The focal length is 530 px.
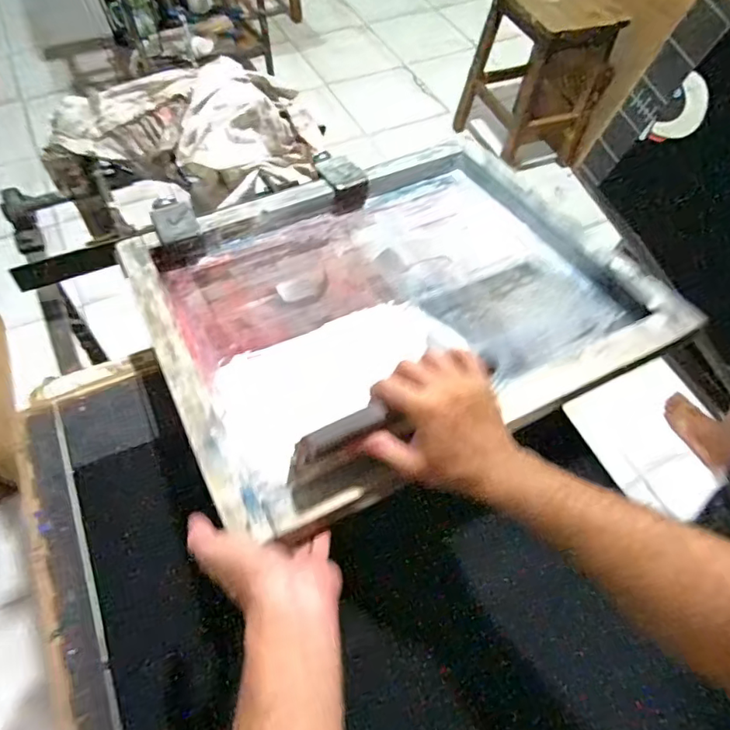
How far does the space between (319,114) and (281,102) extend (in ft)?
5.07

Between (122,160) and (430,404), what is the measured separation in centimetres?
68.7

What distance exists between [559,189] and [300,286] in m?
1.67

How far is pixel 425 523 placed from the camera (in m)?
0.59

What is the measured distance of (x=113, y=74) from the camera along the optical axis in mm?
2406

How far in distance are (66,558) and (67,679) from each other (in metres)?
0.11

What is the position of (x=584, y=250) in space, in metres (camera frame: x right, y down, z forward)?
(0.290, -0.151, 0.704)

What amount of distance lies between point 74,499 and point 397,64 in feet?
7.98

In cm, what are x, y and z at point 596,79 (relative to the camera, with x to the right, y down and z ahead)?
(75.6, -93.4, 174.5)

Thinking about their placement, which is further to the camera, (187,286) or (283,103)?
(283,103)

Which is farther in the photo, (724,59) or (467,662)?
(724,59)

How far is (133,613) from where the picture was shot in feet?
1.75

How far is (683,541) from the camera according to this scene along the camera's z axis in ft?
1.08

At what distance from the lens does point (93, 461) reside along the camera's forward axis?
61.2 cm

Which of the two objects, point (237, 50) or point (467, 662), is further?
point (237, 50)

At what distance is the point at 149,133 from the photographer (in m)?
0.84

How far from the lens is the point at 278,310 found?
0.68 metres

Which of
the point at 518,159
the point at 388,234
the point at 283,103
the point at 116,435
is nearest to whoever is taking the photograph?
the point at 116,435

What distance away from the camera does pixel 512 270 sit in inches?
27.98

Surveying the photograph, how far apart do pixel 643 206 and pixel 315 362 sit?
123.3 cm

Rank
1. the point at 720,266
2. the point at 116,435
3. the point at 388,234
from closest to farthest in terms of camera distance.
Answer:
the point at 116,435
the point at 388,234
the point at 720,266

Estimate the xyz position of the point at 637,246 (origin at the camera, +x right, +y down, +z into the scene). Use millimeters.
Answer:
(783, -341, 1533)

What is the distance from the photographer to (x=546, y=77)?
1.75 meters
